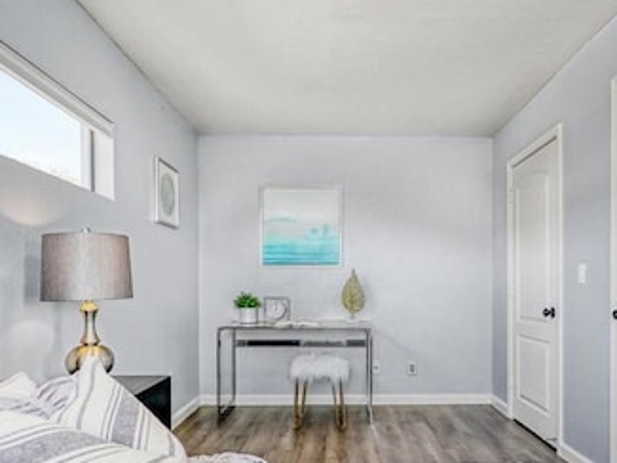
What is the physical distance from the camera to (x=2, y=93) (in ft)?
6.33

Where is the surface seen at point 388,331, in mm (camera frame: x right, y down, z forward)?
(731, 911, 3986)

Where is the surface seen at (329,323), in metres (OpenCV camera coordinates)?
(0.20, 0.82, 3.92)

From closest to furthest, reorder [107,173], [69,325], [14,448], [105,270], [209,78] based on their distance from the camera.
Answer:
1. [14,448]
2. [105,270]
3. [69,325]
4. [107,173]
5. [209,78]

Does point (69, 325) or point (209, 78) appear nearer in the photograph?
point (69, 325)

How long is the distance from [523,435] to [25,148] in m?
3.30

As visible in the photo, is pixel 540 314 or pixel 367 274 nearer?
pixel 540 314

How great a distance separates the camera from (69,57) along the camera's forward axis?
2354mm

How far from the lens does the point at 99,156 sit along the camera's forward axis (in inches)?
104

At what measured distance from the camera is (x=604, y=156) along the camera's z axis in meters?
2.35

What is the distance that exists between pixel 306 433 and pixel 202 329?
4.73 ft

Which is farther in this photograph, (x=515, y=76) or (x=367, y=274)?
(x=367, y=274)

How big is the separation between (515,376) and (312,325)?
1645 millimetres

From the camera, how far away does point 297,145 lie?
4.26m

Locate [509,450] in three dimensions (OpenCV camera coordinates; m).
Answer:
(1.29, 1.41, 2.68)

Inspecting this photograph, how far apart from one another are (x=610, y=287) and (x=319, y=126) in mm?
2571

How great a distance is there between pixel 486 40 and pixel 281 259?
232 cm

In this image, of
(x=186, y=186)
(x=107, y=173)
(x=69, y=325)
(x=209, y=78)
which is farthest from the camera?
(x=186, y=186)

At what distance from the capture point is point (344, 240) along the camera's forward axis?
412cm

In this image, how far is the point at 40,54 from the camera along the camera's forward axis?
2146 millimetres

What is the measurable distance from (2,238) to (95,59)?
1.20 m

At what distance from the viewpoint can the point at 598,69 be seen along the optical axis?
8.12ft

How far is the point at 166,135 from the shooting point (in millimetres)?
3561
